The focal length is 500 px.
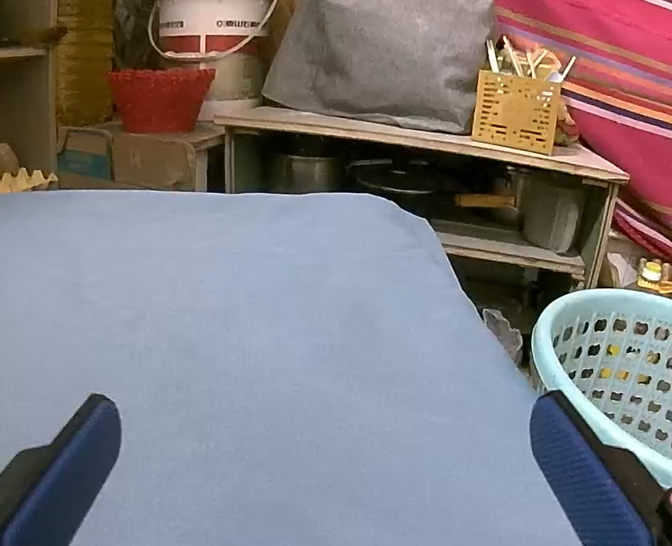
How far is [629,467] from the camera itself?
0.076m

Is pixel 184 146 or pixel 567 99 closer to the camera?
pixel 184 146

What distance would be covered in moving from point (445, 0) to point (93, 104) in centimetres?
80.9

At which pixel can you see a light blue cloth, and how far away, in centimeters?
(175, 333), 33.6 centimeters

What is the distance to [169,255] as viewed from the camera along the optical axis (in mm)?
456

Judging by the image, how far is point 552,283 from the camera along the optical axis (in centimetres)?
105.3

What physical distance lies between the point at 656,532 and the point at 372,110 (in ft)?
3.214

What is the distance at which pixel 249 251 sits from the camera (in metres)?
0.480

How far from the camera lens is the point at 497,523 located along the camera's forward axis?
20.4 cm

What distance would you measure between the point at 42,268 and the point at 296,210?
30.3 centimetres

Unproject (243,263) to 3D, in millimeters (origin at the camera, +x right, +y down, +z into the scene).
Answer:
(-85, -8, 453)

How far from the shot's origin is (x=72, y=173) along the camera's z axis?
91.3cm

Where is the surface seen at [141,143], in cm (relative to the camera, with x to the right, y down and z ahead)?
(-36.0, -23.8, 85.8)

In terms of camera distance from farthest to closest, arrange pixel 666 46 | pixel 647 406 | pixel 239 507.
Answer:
pixel 666 46 > pixel 647 406 > pixel 239 507

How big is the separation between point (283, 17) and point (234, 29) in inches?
7.09

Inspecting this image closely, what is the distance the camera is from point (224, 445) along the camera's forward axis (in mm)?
243

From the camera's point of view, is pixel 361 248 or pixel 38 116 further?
pixel 38 116

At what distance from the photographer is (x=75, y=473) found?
80 mm
